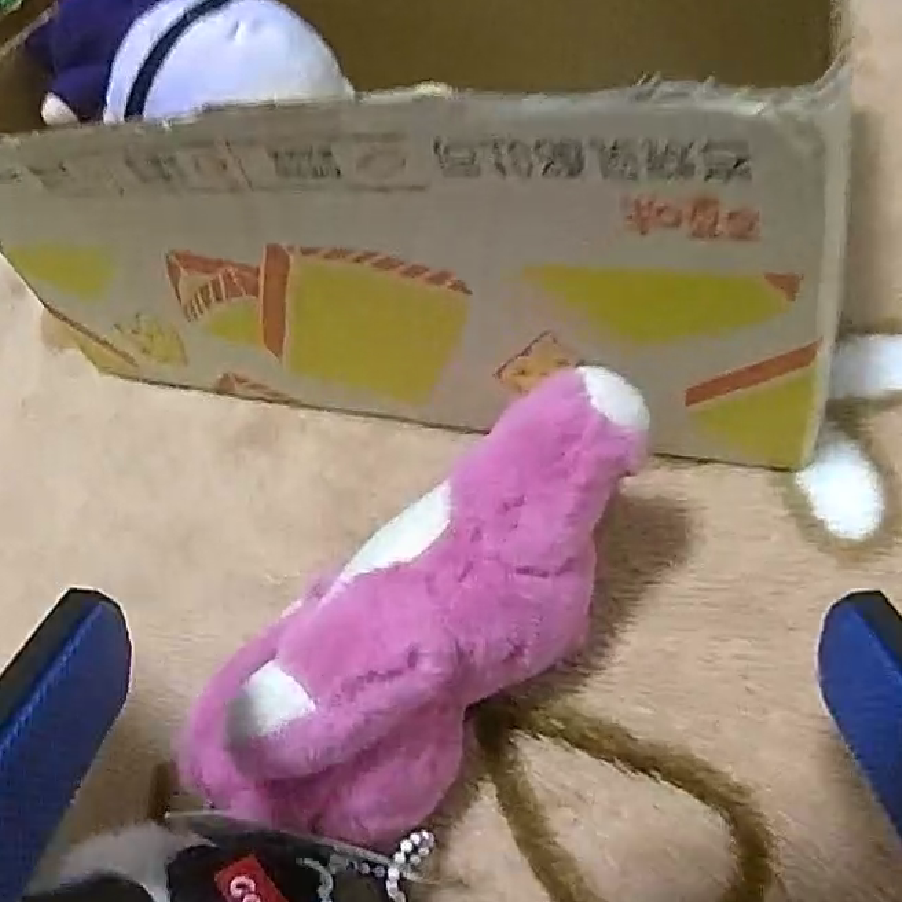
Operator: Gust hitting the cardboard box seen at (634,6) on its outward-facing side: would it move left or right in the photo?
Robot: left
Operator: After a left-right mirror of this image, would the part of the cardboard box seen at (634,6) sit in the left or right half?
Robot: left
